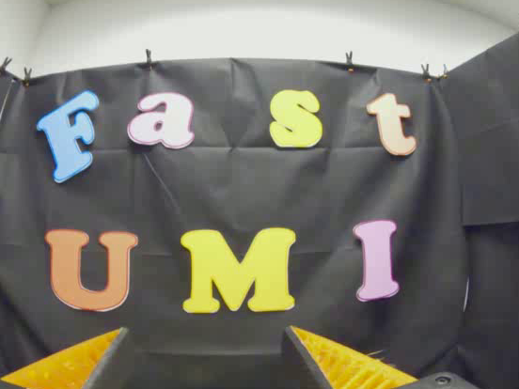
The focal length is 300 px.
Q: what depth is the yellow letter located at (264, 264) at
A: Approximately 918 millimetres
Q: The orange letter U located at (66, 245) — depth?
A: Approximately 891 millimetres
